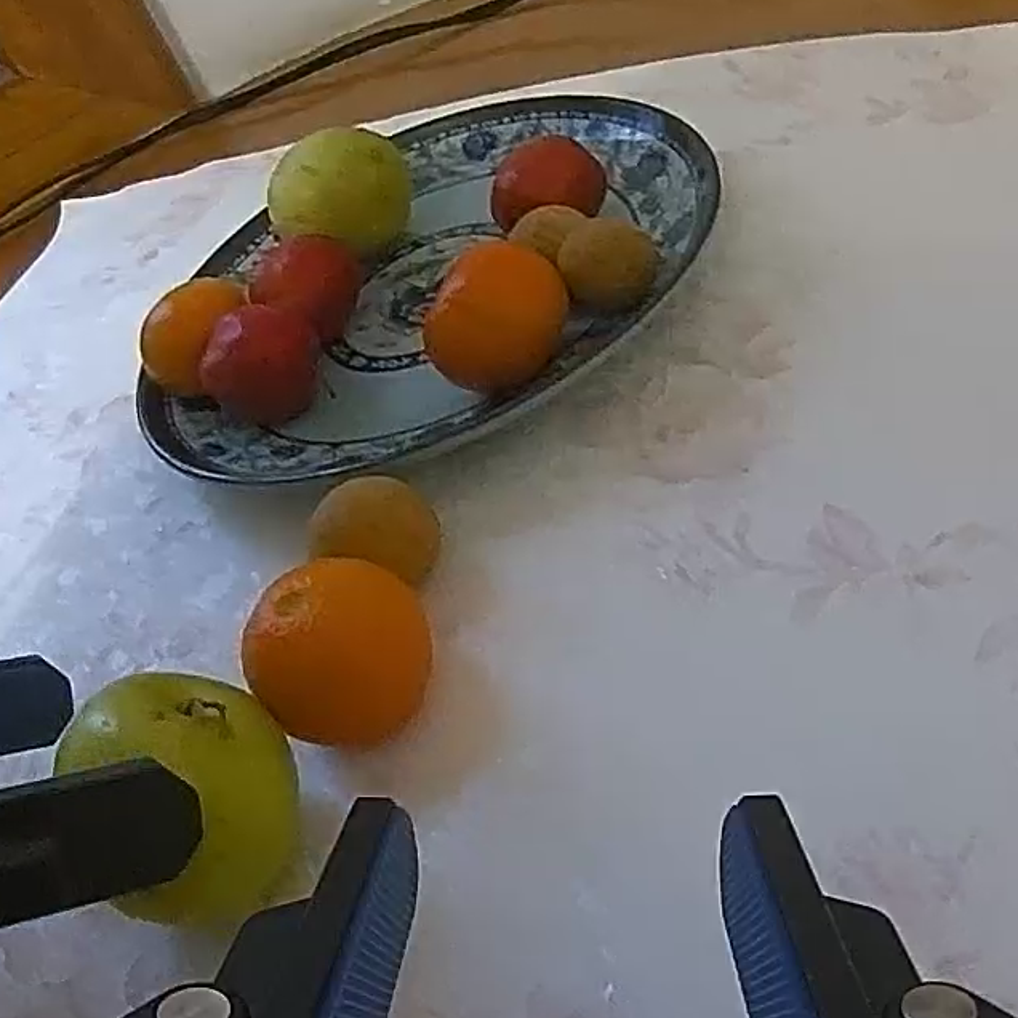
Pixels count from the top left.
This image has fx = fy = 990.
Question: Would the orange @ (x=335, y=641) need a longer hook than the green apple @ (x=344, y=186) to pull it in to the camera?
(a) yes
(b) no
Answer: b

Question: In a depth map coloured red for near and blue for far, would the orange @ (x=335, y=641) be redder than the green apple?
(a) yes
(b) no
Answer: a

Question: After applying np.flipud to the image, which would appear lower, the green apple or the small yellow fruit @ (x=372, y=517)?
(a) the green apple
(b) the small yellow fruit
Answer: a

